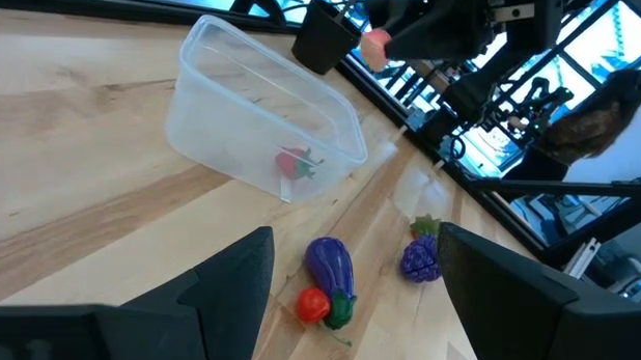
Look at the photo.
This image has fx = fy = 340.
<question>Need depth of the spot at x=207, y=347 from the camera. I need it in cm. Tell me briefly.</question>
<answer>About 6.2 cm.</answer>
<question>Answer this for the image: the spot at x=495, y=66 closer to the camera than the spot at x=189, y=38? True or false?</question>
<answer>false</answer>
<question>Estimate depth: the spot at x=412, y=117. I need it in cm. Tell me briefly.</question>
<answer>About 76.6 cm.</answer>
